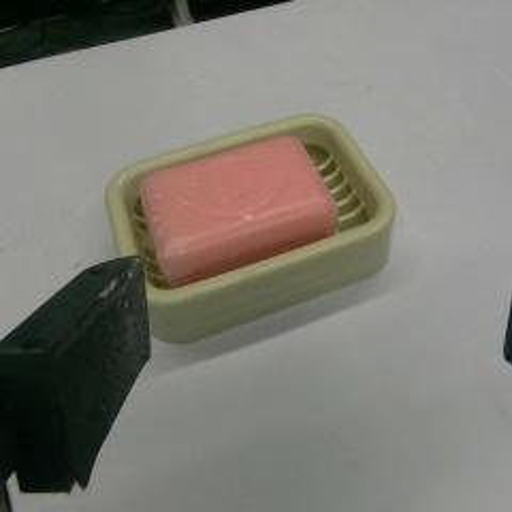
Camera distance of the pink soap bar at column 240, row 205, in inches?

Roughly 7.5 inches

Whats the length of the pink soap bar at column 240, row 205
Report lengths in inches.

Roughly 2.9 inches

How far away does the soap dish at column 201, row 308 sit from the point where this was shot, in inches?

Roughly 7.4 inches

